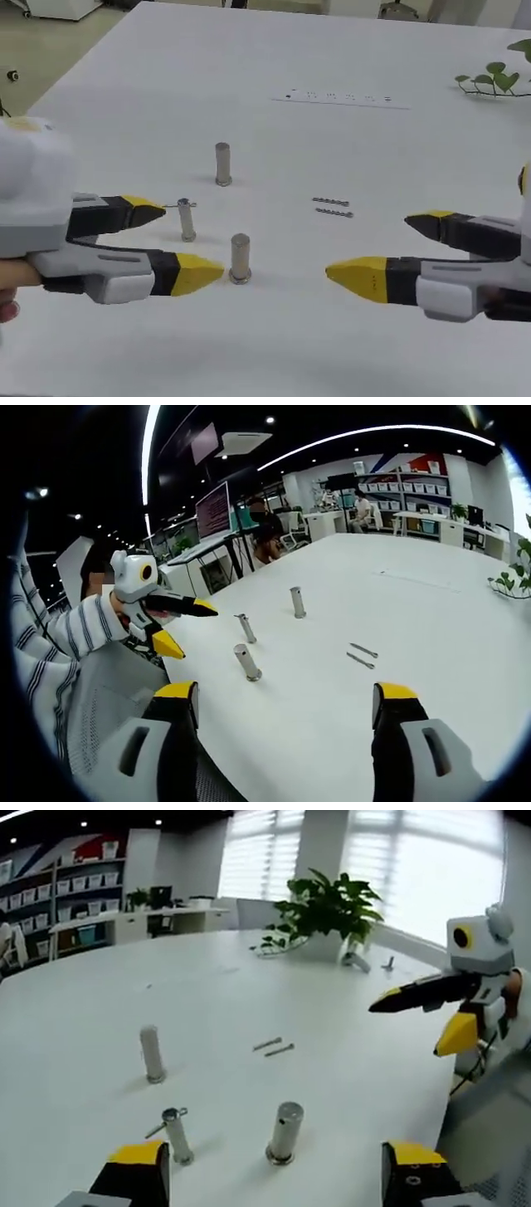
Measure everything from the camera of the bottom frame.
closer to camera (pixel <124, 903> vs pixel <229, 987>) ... pixel <229, 987>
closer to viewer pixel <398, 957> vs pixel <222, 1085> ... pixel <222, 1085>
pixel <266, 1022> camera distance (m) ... 0.420
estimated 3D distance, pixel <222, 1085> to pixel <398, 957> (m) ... 1.581
